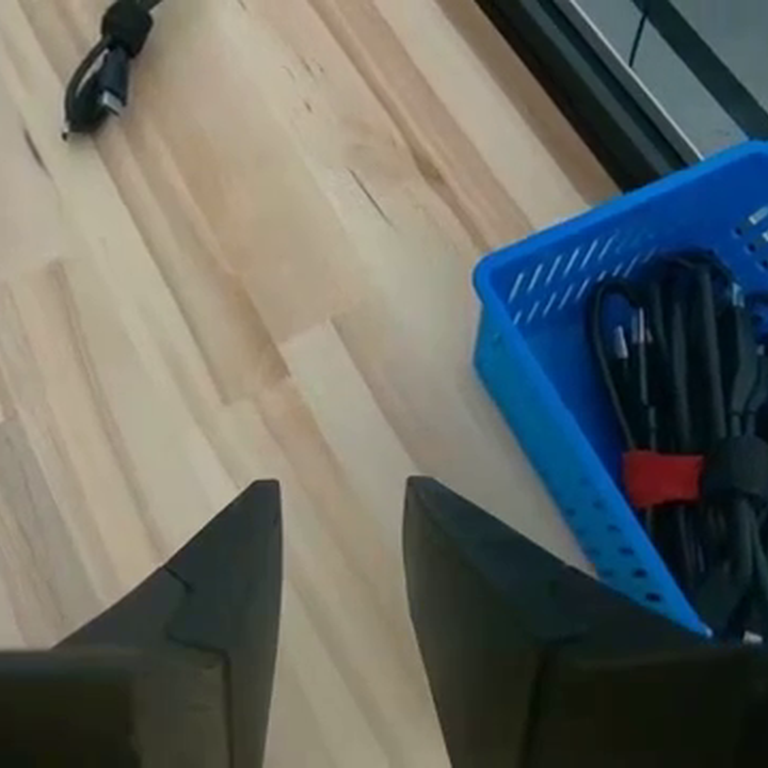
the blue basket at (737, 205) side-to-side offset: Right: 140 mm
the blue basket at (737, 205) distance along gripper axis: 139 mm
